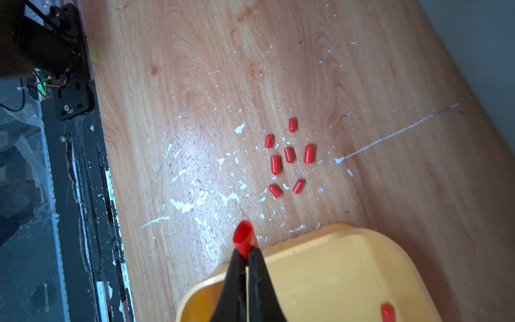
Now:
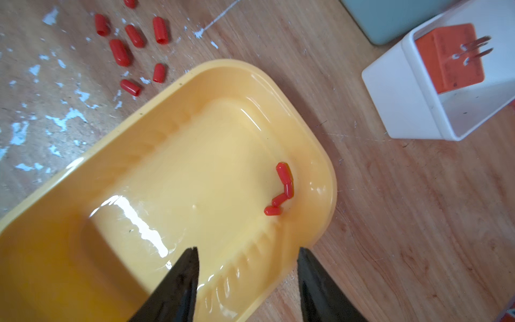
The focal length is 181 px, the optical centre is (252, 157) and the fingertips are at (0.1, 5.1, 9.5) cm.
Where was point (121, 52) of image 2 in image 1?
[276, 165]
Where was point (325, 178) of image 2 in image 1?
out of view
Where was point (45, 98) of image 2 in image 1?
[221, 181]
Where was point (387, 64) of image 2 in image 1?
out of view
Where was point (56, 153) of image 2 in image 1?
[216, 219]
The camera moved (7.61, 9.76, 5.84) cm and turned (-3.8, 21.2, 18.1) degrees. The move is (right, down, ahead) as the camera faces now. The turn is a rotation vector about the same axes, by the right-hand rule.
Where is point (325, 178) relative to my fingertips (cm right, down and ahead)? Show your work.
Match in image 1: out of view, so can't triangulate
Depth ≈ 17.1 cm
Right of the camera ≈ 6.9 cm
Down from the camera ≈ 1.8 cm
Offset = (right, down, depth) - fingertips = (6.9, 1.8, 17.1) - (0.1, 5.1, 9.5) = (6.8, -3.3, 7.6) cm
Is that point where the fingertips would close? no
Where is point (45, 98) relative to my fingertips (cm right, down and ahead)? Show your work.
Match in image 1: (221, 181)
Lens distortion: small
Without the rotation = (221, 181) rotated by (3.8, -21.2, -18.1) degrees = (154, 192)
Parallax in x = 154 - 45 = 109 px
Pixels from centre = 154 - 252 = -98 px
Depth = (focal length × move right - pixels from centre × move ahead) / parallax = (181 × 7.61 - (-98) × 5.84) / 109 = (1377.41 - (-572.32)) / 109 = 1949.73 / 109 = 17.9 cm
Right of the camera ≈ -20.6 cm
Down from the camera ≈ -5.4 cm
Offset = (right, down, depth) - fingertips = (-20.6, -5.4, 17.9) - (0.1, 5.1, 9.5) = (-20.7, -10.5, 8.4) cm
Is that point where the fingertips would close? no
